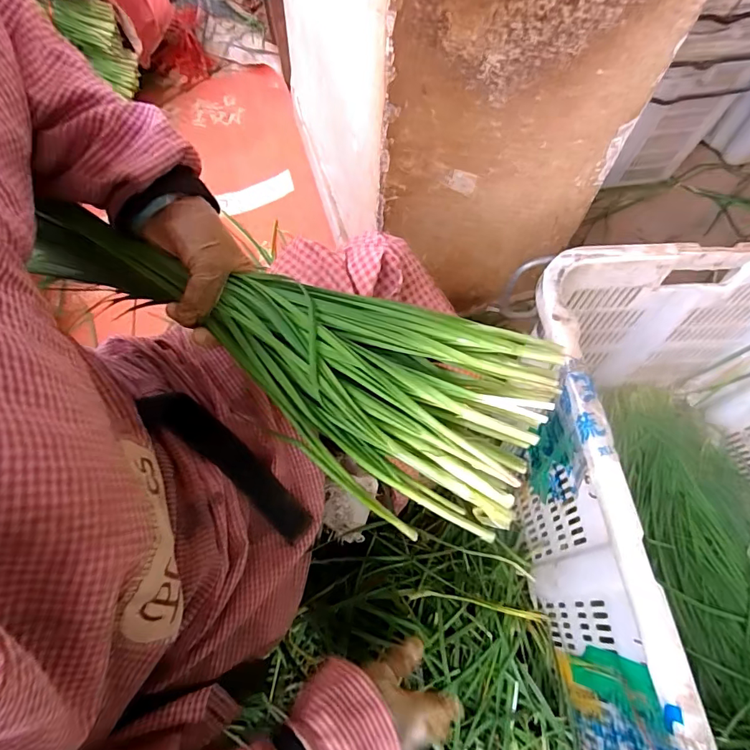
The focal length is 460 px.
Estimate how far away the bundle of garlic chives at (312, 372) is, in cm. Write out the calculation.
Edges: (27, 268), (545, 421)
Actual size ≈ 40.9 cm
Size in the image = √((545 - 27)² + (421 - 268)²) = 540 px
Distance from the camera = focal length · actual size / size in the image = 460 · 40.9 / 540 = 34.8 cm
